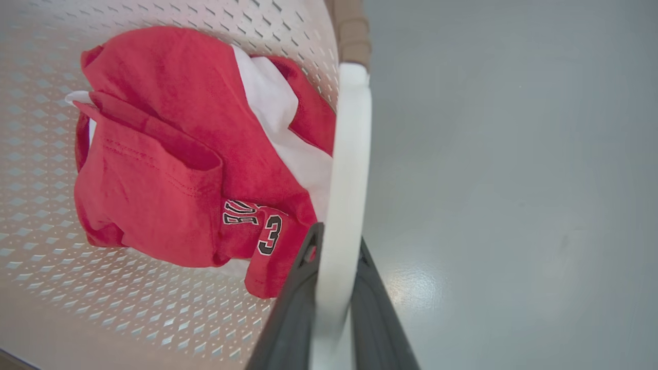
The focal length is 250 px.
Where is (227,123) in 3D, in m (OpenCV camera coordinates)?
(-0.060, -0.037, 0.150)

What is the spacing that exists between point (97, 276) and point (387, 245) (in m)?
0.242

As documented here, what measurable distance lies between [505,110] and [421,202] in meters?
0.101

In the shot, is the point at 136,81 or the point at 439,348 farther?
the point at 439,348

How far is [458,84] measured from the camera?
0.675 feet

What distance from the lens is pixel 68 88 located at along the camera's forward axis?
0.598 feet

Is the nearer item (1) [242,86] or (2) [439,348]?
(1) [242,86]

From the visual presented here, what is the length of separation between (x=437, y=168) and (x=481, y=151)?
0.038 meters

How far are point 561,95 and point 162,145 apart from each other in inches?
11.55

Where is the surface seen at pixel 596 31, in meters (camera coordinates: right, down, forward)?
(0.212, -0.121, 0.183)

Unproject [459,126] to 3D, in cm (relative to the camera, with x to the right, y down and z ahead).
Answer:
(11.0, -4.9, 20.8)

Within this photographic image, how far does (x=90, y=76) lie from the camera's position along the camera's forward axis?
15.0cm

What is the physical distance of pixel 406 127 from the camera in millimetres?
213

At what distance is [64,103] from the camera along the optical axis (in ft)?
0.613

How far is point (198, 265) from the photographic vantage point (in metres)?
0.179

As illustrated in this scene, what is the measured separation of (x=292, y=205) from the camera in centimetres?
16.7

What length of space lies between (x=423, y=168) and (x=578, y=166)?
12.2 centimetres

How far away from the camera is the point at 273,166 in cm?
15.7

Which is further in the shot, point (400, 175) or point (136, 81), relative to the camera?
point (400, 175)

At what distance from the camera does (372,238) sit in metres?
0.229

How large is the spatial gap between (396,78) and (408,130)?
0.045 meters
